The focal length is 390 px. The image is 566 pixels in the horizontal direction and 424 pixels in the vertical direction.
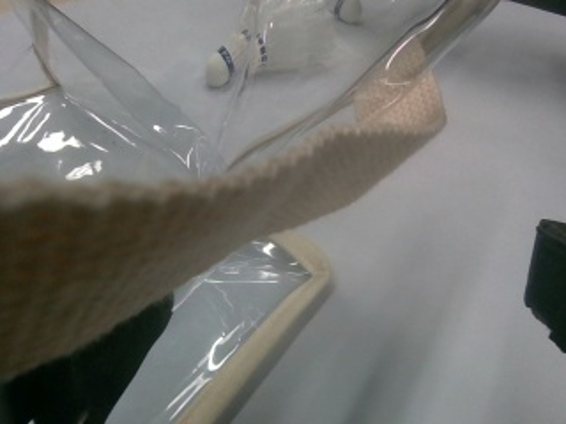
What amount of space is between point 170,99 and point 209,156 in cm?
7.2

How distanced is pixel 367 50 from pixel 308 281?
277 mm

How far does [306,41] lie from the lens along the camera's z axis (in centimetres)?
36.1

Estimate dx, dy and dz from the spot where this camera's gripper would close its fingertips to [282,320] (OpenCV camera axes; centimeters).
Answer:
(-1.8, 3.6, 4.2)

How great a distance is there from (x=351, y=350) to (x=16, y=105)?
0.845 feet

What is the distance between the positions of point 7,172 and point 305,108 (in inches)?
7.39

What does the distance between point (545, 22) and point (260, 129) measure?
1.413ft

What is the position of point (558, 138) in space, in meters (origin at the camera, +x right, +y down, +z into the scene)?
(0.211, -0.056, 0.278)

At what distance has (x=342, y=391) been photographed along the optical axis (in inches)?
5.76

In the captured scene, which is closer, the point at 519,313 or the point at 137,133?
the point at 519,313

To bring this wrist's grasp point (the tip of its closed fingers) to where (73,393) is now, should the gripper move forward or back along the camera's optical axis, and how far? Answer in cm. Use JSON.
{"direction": "back", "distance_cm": 5.3}

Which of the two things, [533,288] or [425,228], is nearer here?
[533,288]

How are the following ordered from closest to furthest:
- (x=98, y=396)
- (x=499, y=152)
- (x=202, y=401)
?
(x=98, y=396), (x=202, y=401), (x=499, y=152)

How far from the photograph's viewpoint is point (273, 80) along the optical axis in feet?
1.015

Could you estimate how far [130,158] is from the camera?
233 millimetres

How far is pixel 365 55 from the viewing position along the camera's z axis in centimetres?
35.4

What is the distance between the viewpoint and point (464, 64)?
13.93 inches

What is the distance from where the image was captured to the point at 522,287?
0.184 metres

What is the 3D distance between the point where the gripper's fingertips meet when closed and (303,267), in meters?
0.069

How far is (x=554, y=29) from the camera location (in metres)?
0.437

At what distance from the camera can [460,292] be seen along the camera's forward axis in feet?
0.590

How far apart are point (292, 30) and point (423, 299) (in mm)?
300

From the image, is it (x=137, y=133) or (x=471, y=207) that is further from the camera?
(x=137, y=133)

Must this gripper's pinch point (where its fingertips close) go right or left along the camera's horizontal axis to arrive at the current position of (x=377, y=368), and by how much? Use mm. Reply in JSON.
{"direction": "right", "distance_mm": 21}

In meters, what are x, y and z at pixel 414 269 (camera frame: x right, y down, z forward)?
(0.066, 0.029, 0.188)

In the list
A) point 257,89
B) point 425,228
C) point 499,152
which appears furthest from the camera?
point 257,89

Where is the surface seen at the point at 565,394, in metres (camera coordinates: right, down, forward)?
(0.115, 0.075, 0.148)
